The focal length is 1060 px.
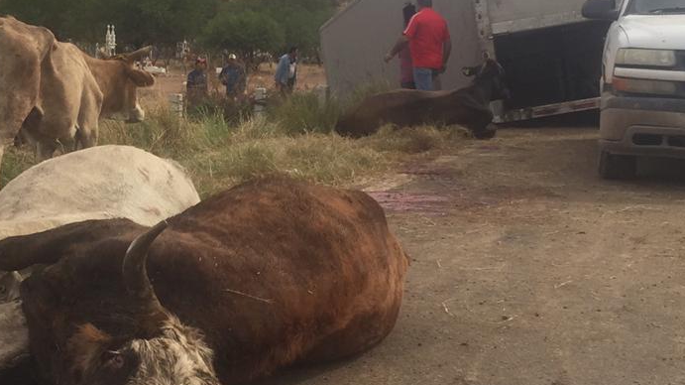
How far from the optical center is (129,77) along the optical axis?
1208 cm

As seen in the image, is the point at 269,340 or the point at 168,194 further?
the point at 168,194

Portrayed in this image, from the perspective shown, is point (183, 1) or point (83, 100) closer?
point (83, 100)

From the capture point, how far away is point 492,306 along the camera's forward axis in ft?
19.2

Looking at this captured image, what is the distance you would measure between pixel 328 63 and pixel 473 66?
490 cm

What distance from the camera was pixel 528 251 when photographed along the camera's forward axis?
7155 mm

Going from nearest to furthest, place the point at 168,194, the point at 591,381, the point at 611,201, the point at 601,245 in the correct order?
the point at 591,381, the point at 168,194, the point at 601,245, the point at 611,201

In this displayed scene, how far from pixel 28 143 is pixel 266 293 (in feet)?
20.3

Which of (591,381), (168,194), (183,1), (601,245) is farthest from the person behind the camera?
(183,1)

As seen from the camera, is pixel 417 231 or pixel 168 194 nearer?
pixel 168 194

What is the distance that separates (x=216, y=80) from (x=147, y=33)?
1860cm

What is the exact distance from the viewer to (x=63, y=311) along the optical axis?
376 centimetres

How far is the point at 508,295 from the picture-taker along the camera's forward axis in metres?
6.05

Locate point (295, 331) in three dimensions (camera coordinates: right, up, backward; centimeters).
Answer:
(-19, -56, -426)

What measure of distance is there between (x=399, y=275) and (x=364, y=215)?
13.3 inches

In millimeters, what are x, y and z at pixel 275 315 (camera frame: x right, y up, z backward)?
(-262, -476, -4133)

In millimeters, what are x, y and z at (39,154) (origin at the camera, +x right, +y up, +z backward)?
(-2813, 357, -9675)

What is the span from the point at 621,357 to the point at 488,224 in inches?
127

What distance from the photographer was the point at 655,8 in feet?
34.0

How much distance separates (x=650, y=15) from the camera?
10.1m

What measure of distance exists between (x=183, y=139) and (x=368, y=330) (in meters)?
8.25

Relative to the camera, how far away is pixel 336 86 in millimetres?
19681

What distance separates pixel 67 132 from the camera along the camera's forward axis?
959 cm
